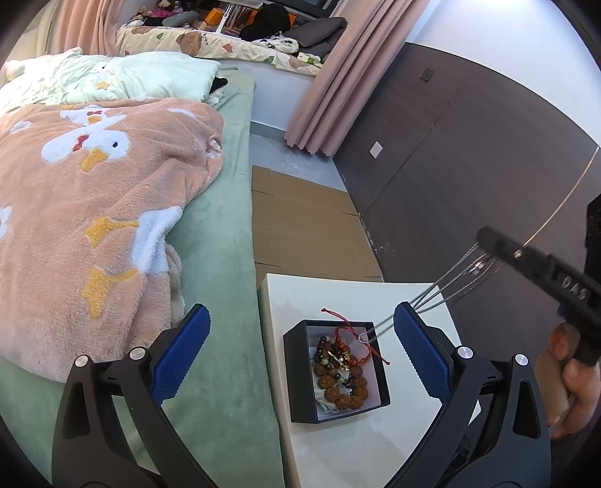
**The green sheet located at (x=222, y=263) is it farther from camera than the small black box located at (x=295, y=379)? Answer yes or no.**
yes

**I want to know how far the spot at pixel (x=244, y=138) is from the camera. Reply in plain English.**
Approximately 592 mm.

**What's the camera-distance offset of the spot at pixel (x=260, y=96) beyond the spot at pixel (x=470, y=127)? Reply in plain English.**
Something like 635 mm.

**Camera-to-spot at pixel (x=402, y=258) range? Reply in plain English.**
It's roughly 1069 mm from the lens.

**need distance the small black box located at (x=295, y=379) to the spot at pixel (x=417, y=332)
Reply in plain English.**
They're about 192 mm apart.

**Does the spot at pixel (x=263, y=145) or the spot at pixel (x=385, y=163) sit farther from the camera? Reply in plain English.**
The spot at pixel (x=263, y=145) is more distant.

